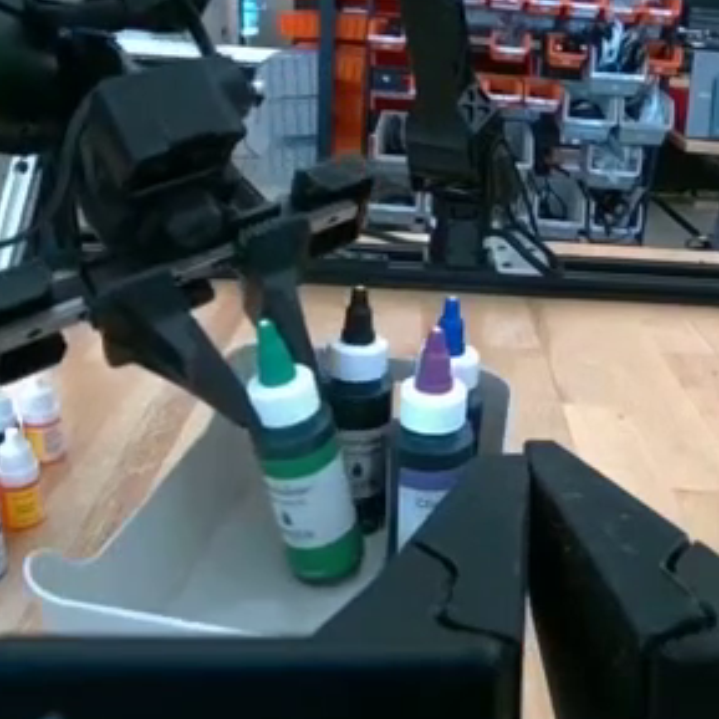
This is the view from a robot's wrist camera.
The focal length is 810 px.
The green-capped bottle at (294, 439) stays where it is. Does the purple-capped bottle at (436, 436) need to be moved left or right to reach it?
A: left
B: right
Answer: A: left
Does the green-capped bottle at (294, 439) come in wider than 4 cm?
A: No
B: Yes
Answer: A: No
Imagine sliding the black-tipped bottle at (359, 354) to where the purple-capped bottle at (436, 436) is: how far left/right, up/down and forward/back does it go, by the camera's axes?
A: 3 cm to the left; 3 cm up; 3 cm back
B: 3 cm to the left; 3 cm down; 3 cm back
C: 3 cm to the right; 3 cm up; 3 cm back
D: 3 cm to the right; 3 cm down; 3 cm back
Answer: D: 3 cm to the right; 3 cm down; 3 cm back
